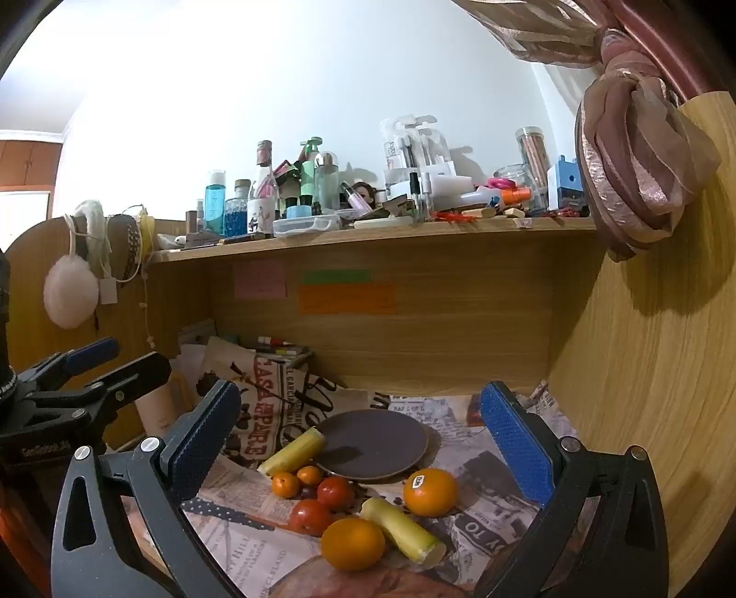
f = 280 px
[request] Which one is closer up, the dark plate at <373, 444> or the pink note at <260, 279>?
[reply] The dark plate
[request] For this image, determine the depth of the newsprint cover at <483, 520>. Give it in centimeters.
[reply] 23.5 centimeters
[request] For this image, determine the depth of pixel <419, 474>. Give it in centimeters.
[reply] 28.8 centimeters
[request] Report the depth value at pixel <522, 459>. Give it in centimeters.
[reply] 6.9 centimeters
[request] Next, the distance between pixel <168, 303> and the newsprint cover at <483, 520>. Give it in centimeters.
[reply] 67.1 centimeters
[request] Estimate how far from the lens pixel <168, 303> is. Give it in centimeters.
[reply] 51.4 centimeters
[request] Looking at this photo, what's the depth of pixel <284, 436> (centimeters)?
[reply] 45.2 centimeters
